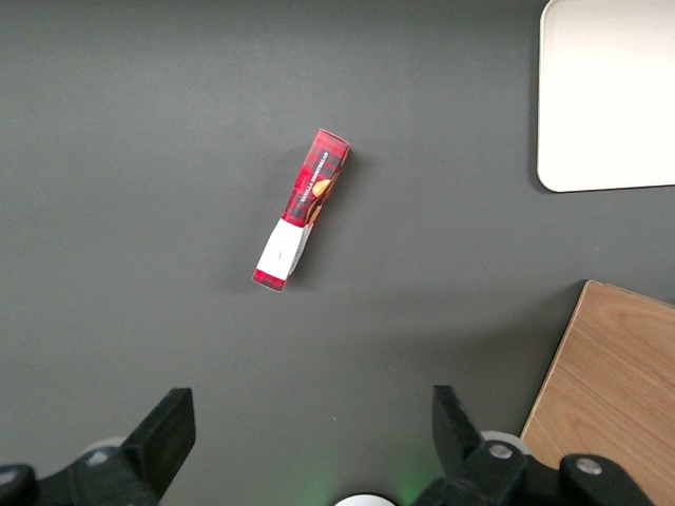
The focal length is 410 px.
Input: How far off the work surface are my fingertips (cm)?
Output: 46.5
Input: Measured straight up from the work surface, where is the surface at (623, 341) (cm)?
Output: 12.3
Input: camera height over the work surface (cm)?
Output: 61.5
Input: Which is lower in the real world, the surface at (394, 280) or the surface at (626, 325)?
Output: surface at (394, 280)
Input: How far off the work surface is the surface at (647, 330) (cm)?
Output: 15.1
